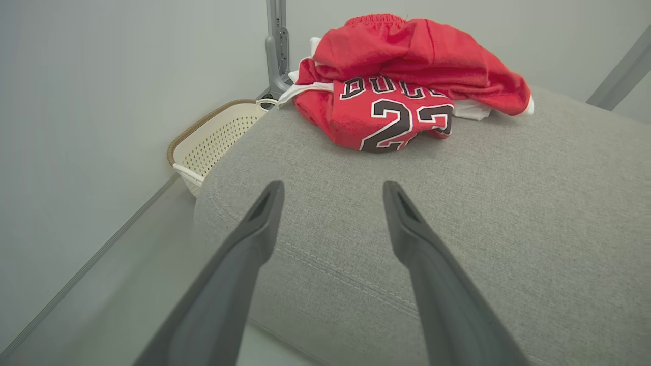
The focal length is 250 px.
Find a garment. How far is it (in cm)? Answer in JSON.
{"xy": [401, 81], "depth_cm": 29.2}
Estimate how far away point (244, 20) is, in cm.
66.4
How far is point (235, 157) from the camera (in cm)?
28.6
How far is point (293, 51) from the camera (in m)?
0.946
